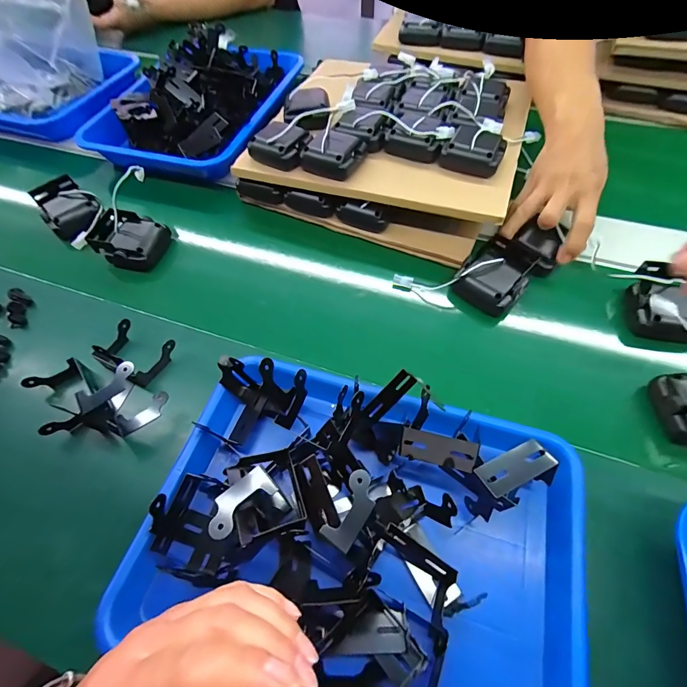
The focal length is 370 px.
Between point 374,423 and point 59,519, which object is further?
point 59,519

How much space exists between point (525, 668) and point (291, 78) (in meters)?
0.838

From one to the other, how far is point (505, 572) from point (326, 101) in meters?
0.617

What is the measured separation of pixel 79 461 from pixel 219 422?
0.155m

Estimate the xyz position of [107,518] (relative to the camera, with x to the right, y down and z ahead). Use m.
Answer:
(-0.270, 0.200, 0.428)

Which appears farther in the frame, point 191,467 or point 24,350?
point 24,350

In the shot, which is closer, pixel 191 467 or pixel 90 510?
pixel 191 467

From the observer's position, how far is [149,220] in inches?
19.74

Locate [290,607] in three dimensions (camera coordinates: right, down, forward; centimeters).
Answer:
(-2.8, 13.9, 19.8)

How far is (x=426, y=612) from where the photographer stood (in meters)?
0.273

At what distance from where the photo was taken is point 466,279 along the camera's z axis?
1.411 feet

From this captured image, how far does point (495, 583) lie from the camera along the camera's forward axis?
29.8cm

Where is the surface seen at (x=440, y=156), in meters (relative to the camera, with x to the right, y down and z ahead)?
(0.120, -0.232, 0.466)

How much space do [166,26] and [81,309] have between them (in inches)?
33.23

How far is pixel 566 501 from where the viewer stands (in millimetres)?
302

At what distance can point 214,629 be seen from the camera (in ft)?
0.521

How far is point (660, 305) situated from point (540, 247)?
140mm

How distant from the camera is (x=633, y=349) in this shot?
0.423 meters

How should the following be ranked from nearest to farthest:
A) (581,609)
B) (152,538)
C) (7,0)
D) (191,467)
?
(581,609) < (152,538) < (191,467) < (7,0)

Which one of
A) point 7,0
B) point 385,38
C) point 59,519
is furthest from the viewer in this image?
point 385,38

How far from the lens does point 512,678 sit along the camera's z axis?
10.54 inches

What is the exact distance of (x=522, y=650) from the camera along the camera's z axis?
274mm

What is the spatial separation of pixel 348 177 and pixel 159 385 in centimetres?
32.8
